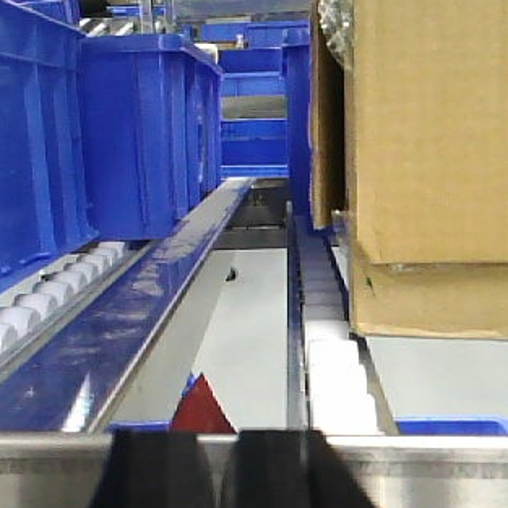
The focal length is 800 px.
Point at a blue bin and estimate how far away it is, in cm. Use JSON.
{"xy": [143, 167], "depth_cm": 68.2}
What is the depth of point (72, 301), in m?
0.51
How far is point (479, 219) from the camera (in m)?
0.33
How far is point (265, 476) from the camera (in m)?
0.10
